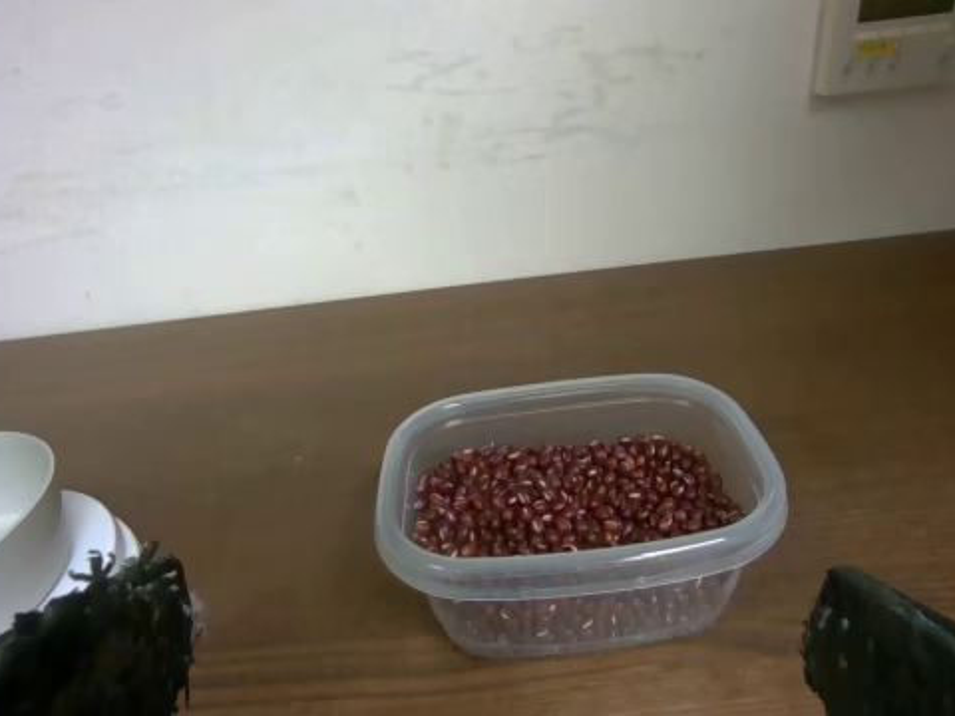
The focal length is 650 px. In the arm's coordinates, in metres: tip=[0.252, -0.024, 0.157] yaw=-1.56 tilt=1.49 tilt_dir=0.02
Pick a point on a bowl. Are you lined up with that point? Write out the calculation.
Bowl: at (542, 605)
Spot straight below the gripper: below the picture
Error right in the picture ≈ -0.001 m
Error up in the picture ≈ 0.099 m
Picture right, in the arm's axes = (cos(yaw), sin(yaw)) = (cos(-1.56), sin(-1.56)) = (0.011, -1.000)
Picture up, in the arm's axes = (-sin(yaw), cos(yaw)) = (1.000, 0.011)
Move = error right × picture right + error up × picture up = -0.001 × (0.011, -1.000) + 0.099 × (1.000, 0.011) = (0.099, 0.002) m
Target = tip + move = (0.252, -0.024) + (0.099, 0.002) = (0.351, -0.022) m
Distance to move = √(0.099² + 0.002²) = 0.099 m
Lined up (within 0.02 m)? 0.099 ≥ 0.02, so no
